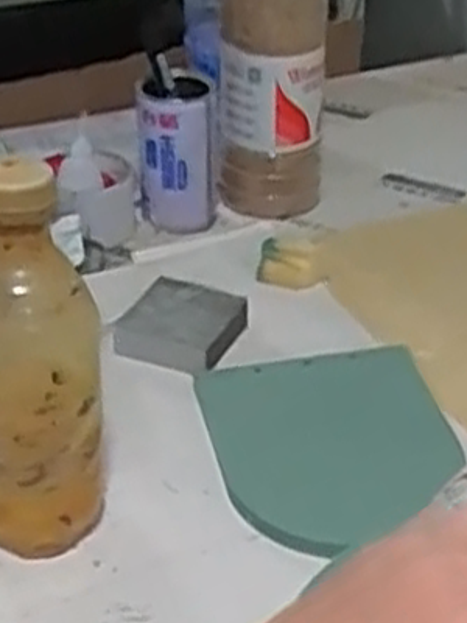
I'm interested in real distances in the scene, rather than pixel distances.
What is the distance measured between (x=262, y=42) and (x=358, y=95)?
0.346 metres

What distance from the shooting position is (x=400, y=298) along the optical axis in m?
0.814

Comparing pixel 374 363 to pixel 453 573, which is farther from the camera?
pixel 374 363

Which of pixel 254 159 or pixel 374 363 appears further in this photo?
pixel 254 159

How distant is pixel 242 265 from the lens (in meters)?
0.866

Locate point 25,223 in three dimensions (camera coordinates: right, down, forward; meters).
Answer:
(-0.096, -0.040, 0.511)

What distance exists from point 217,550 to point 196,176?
408 millimetres

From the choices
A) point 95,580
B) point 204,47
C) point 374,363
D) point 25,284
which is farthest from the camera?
point 204,47

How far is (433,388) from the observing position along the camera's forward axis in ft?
2.381

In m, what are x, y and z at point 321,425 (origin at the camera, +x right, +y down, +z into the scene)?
(0.062, 0.081, 0.752)

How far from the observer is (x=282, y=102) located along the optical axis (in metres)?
0.912

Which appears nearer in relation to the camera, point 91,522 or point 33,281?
point 33,281

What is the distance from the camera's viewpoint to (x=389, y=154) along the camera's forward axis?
3.600ft

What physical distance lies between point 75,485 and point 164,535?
0.221 ft

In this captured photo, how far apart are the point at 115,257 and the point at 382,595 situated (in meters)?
0.634

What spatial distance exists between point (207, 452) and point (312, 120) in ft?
1.254

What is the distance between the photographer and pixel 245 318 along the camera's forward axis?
0.768 metres

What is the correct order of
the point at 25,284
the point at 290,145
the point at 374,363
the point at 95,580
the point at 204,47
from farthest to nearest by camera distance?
the point at 204,47 → the point at 290,145 → the point at 374,363 → the point at 95,580 → the point at 25,284

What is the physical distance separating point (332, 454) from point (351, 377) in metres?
0.062

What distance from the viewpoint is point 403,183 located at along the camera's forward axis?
104.3 centimetres

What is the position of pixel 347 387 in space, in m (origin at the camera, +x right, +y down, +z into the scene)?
(0.080, 0.053, 0.741)

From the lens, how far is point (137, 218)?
0.958m

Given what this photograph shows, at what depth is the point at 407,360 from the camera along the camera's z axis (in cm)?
73.7
